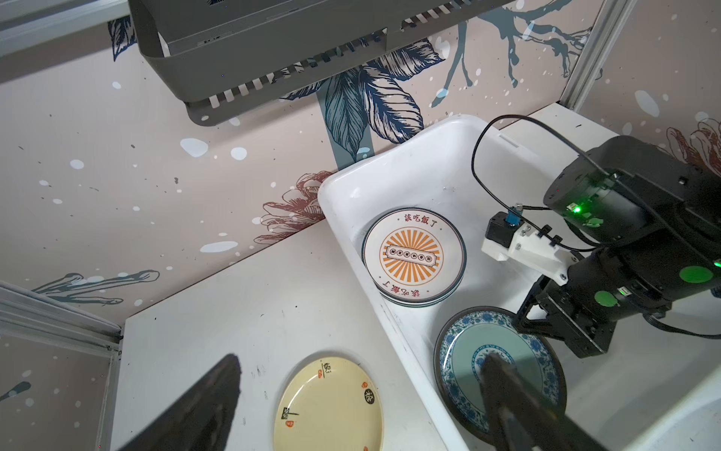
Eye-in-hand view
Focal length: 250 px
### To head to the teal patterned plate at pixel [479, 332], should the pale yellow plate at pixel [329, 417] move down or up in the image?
up

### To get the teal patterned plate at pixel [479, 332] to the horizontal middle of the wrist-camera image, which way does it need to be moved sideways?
left

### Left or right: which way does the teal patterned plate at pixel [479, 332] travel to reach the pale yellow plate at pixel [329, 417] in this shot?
left

